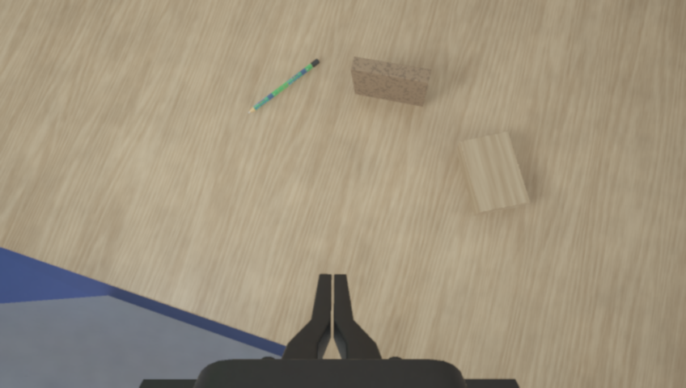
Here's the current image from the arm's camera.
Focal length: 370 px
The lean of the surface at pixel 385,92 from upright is 0°.
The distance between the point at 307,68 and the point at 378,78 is 0.114 meters.
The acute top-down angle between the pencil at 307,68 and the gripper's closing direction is 38°.
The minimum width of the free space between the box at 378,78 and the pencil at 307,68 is 0.060 meters.
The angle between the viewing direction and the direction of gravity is 14°.
